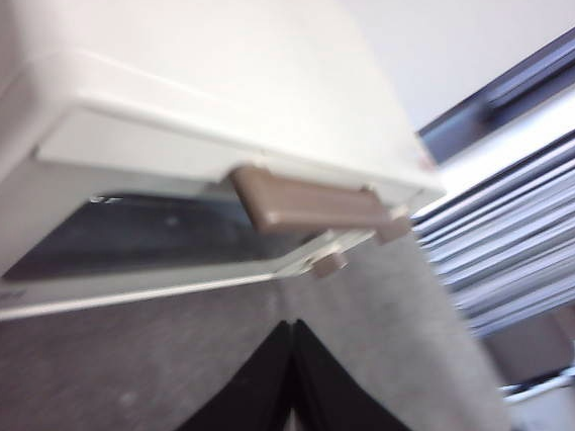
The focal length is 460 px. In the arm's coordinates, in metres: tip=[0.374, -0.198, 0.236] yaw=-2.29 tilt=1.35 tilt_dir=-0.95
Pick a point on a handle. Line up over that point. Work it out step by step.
Handle: at (305, 204)
Where the gripper would land: below the image
Error right in the image ≈ 0.019 m
Error up in the image ≈ 0.086 m
Image right, in the arm's axes = (cos(yaw), sin(yaw)) = (cos(-2.29), sin(-2.29)) = (-0.659, -0.752)
Image up, in the arm's axes = (-sin(yaw), cos(yaw)) = (0.752, -0.659)
Move = error right * image right + error up * image up = 0.019 * (-0.659, -0.752) + 0.086 * (0.752, -0.659) = (0.052, -0.071) m
Target = tip + move = (0.374, -0.198) + (0.052, -0.071) = (0.426, -0.269) m
Distance to move = sqrt(0.052^2 + (-0.071)^2) = 0.088 m
Lined up before moving (within 0.02 m)? 0.088 >= 0.02, so no
